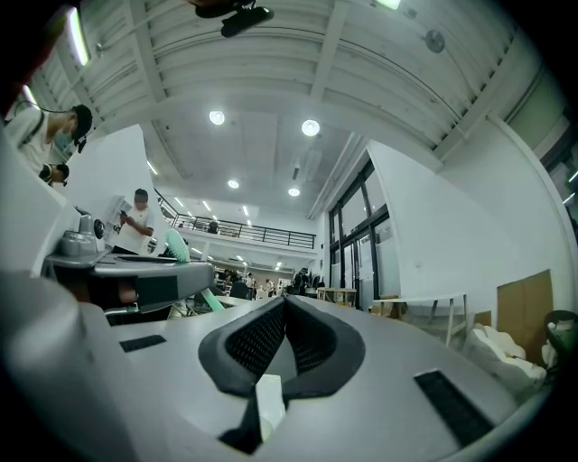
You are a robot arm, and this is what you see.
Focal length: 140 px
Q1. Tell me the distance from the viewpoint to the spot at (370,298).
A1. ~2690 mm.

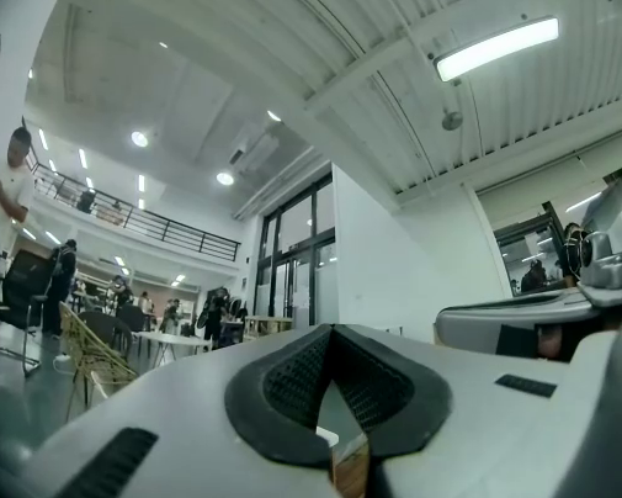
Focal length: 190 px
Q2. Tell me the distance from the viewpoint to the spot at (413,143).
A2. ~1669 mm.

